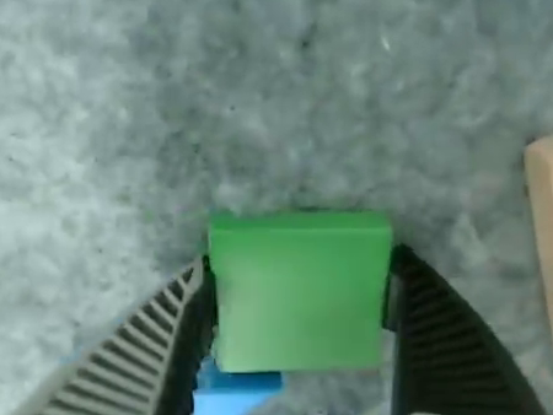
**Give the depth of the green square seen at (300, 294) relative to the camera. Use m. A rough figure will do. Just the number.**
0.12

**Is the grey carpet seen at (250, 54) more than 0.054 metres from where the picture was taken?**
yep

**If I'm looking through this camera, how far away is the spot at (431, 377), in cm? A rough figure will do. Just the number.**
9

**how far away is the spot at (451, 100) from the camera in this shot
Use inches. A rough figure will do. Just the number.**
4

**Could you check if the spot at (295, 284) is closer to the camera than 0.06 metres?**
nope

